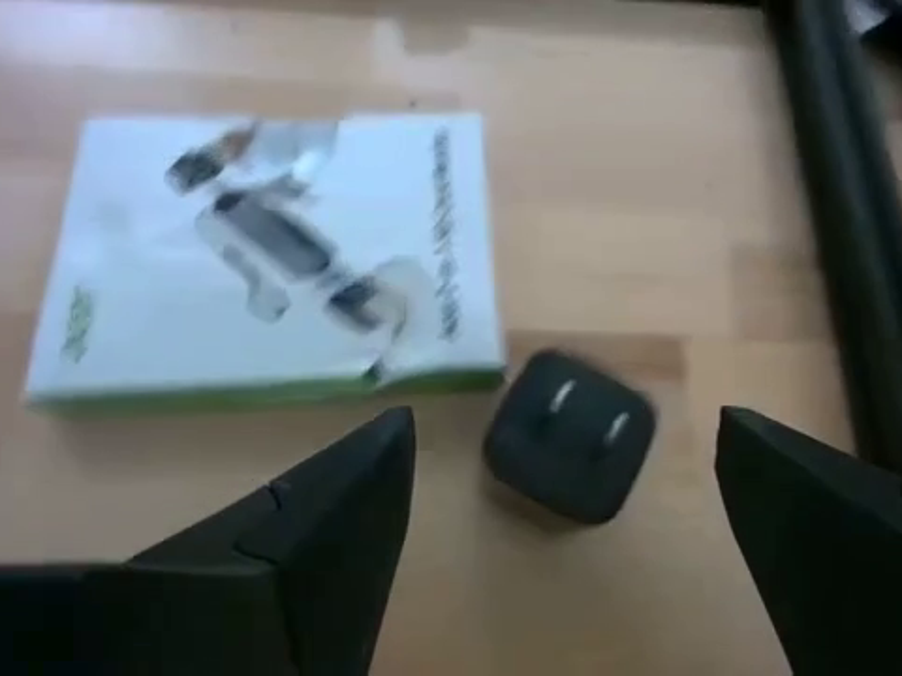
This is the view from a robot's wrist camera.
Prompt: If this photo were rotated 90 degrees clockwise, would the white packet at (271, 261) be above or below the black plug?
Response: above

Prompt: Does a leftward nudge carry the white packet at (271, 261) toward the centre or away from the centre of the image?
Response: away from the centre

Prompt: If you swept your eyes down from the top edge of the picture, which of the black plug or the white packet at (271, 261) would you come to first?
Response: the white packet

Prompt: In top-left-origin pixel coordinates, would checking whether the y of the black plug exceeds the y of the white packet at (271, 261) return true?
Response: yes

